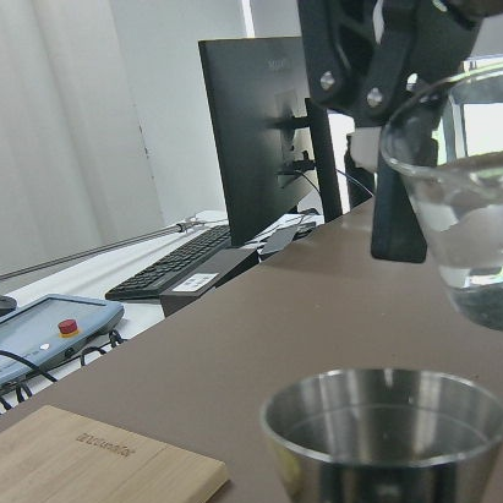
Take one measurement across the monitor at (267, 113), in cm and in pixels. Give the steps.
Physical size ≈ 31.1 cm
Opposite edges: (255, 39), (285, 212)
Size in pixels = √((285 - 255)² + (212 - 39)²) = 176 px
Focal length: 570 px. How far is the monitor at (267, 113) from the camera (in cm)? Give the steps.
Distance from the camera = focal length × physical size / size in pixels = 570 × 31.1 / 176 = 100.7 cm
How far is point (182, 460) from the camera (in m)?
0.47
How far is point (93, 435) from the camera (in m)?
0.52
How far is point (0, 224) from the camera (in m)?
2.49
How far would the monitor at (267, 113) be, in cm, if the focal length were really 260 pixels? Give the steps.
Distance from the camera = focal length × physical size / size in pixels = 260 × 31.1 / 176 = 45.9 cm
